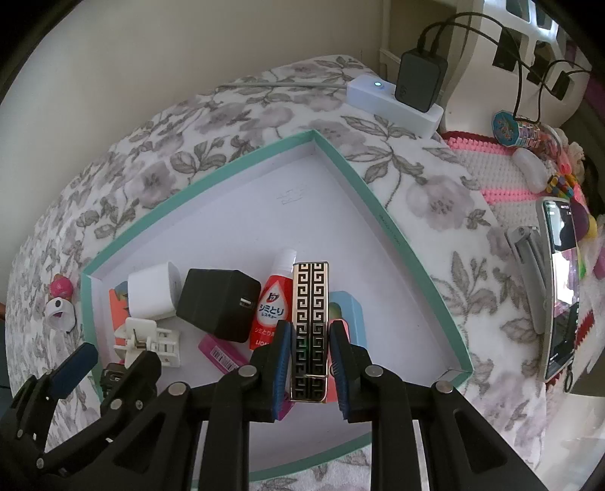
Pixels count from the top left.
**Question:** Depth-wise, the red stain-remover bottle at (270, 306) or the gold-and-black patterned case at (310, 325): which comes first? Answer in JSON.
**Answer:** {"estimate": "gold-and-black patterned case"}

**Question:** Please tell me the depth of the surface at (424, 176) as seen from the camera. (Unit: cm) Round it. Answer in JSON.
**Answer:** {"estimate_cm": 19}

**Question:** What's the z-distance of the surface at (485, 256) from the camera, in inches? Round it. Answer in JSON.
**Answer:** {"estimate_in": 6}

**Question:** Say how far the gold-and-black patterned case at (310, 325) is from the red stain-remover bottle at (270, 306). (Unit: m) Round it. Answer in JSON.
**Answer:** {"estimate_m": 0.04}

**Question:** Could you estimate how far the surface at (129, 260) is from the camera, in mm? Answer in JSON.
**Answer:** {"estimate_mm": 193}

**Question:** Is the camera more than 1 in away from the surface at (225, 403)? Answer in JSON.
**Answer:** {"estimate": true}

